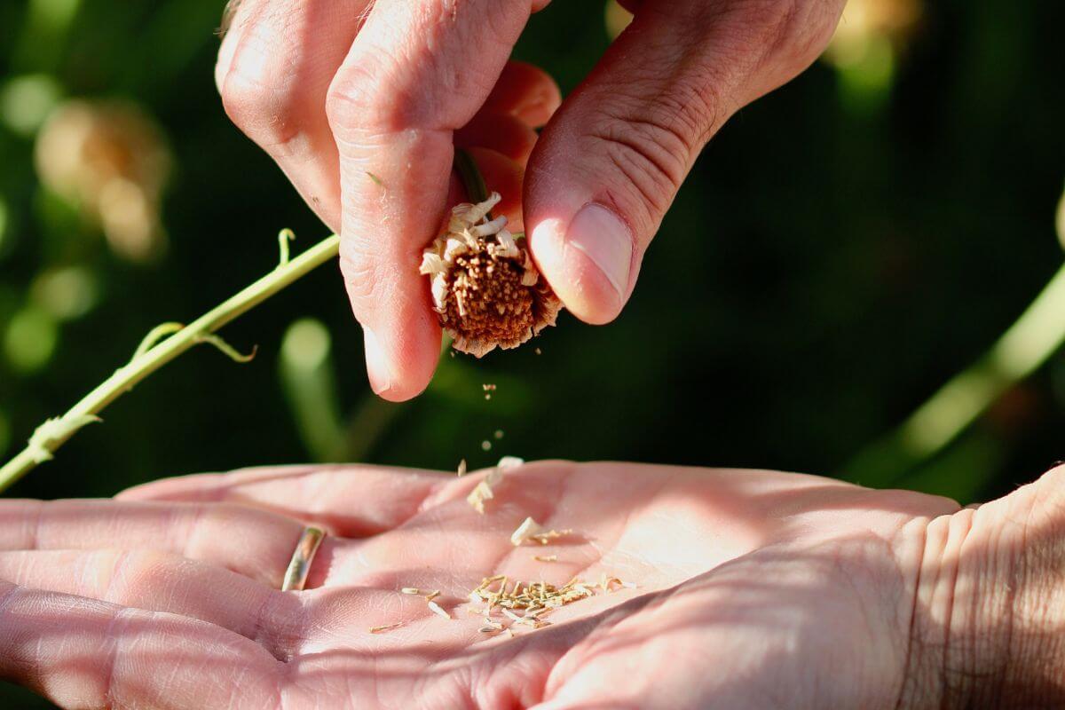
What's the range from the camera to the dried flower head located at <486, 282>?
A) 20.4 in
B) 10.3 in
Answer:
B)
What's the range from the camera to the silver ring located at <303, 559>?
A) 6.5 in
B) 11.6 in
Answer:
B)
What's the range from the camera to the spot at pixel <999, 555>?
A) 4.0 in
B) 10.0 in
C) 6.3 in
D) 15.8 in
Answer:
B)
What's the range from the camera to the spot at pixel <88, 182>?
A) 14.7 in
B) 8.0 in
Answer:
A)
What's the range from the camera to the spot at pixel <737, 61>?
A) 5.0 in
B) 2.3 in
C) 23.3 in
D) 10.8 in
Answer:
D)
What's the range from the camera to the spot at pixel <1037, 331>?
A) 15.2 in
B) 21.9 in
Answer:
A)
